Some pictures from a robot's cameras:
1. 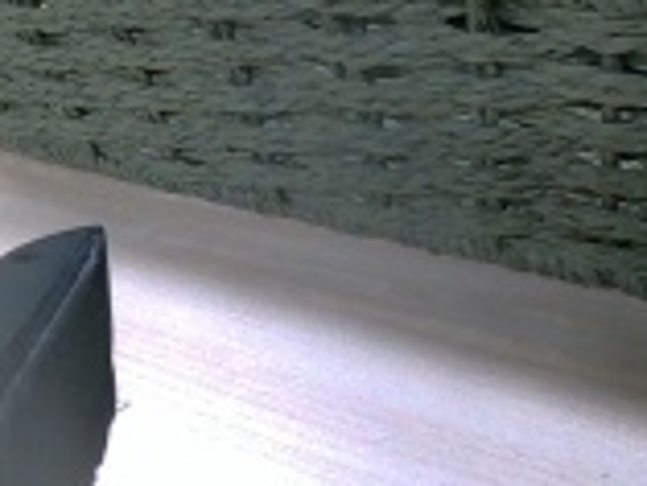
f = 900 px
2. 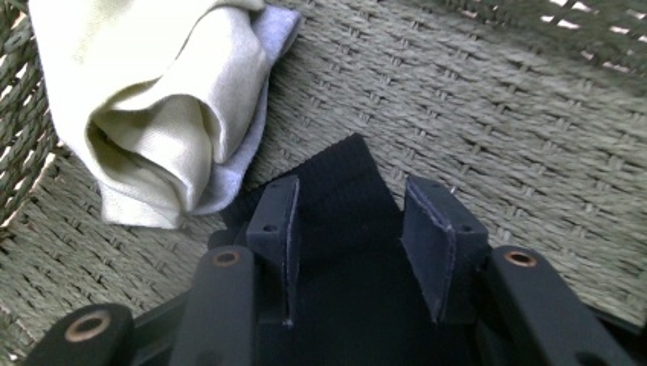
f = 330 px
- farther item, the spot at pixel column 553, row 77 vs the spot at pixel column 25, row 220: the spot at pixel column 25, row 220
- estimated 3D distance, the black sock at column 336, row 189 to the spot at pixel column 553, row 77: 10.8 cm
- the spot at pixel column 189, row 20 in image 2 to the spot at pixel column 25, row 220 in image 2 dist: 14.9 cm
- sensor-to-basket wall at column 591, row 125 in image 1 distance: 14.4 cm
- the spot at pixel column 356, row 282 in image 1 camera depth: 19.1 cm
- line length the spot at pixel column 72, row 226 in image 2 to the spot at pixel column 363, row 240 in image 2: 15.3 cm
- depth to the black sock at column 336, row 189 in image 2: 14.1 cm
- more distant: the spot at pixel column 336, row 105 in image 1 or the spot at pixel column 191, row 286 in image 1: the spot at pixel column 191, row 286 in image 1
